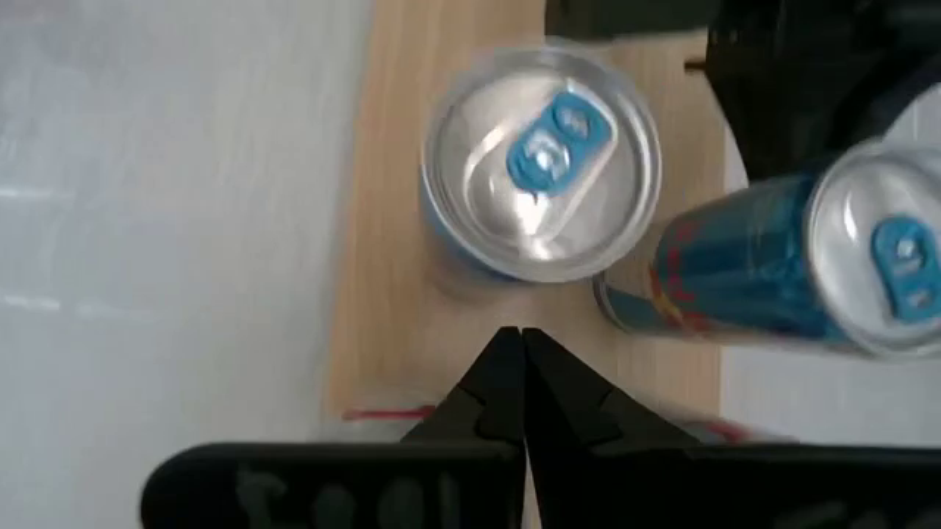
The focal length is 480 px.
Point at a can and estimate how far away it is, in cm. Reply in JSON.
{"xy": [540, 185], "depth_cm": 9.9}
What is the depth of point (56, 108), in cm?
26.0
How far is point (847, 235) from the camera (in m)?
0.106
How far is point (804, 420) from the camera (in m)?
0.288
